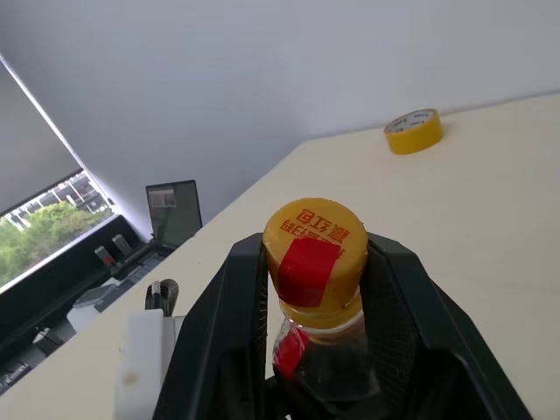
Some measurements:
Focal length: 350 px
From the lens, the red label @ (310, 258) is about 3 inches away.
